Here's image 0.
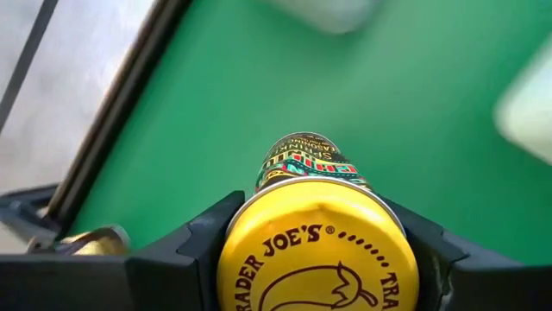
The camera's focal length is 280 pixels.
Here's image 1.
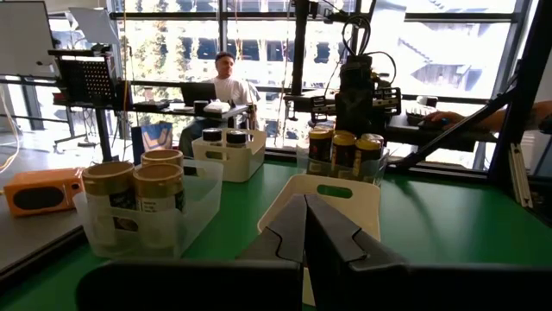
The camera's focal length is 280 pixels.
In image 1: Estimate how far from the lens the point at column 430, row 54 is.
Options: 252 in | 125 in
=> 125 in
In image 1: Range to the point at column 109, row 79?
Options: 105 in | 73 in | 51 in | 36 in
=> 73 in
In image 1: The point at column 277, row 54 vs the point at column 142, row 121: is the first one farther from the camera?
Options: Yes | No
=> Yes
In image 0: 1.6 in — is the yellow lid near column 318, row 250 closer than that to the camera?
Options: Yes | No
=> No
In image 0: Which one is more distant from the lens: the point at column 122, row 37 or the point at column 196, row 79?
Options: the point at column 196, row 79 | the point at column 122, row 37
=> the point at column 122, row 37
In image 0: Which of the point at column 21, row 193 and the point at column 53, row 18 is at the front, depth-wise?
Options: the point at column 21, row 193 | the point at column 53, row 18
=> the point at column 21, row 193
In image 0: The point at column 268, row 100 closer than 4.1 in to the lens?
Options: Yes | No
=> No
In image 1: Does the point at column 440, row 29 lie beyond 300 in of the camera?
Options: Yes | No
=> No
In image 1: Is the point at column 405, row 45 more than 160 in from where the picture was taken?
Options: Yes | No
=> No
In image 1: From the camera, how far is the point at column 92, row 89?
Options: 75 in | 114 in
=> 75 in
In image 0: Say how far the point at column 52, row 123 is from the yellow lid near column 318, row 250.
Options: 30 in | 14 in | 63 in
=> 63 in
